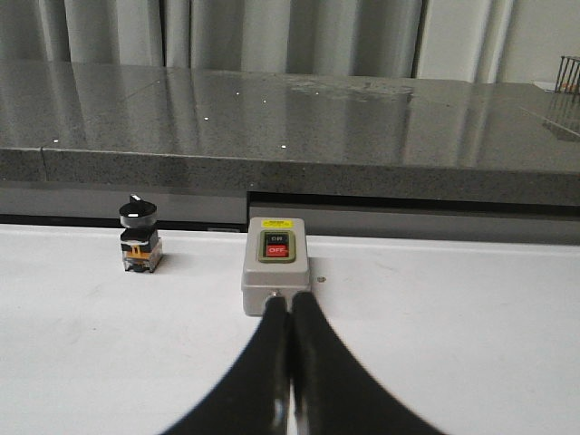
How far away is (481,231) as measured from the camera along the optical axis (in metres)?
0.542

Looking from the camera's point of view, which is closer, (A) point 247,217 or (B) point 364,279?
(B) point 364,279

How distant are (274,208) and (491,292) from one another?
0.250 metres

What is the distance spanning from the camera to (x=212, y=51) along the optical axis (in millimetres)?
1068

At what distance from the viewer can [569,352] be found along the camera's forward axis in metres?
0.376

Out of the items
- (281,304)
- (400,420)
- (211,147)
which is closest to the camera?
(400,420)

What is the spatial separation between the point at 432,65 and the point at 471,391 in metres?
0.902

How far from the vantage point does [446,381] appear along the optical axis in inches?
13.43

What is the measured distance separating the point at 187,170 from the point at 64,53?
2.557 ft

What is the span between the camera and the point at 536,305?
433mm

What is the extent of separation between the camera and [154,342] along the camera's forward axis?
0.366 m

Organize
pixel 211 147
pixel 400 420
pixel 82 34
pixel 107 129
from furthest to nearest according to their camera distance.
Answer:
1. pixel 82 34
2. pixel 107 129
3. pixel 211 147
4. pixel 400 420

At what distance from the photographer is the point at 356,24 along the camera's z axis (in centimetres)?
104.8

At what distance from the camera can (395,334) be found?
387mm

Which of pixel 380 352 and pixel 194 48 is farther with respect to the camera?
pixel 194 48

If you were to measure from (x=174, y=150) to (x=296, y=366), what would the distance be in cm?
45.3

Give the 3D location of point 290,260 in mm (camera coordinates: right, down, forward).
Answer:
(3, 47, 390)

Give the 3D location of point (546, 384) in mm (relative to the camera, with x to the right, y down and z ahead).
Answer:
(198, 135, 342)

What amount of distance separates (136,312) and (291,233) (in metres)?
0.157

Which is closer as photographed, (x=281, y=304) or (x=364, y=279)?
(x=281, y=304)

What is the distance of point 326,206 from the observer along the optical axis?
1.750 feet

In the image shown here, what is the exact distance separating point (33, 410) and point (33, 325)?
0.094 metres

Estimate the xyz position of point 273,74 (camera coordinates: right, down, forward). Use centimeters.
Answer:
(-3.3, -31.0, 105.0)
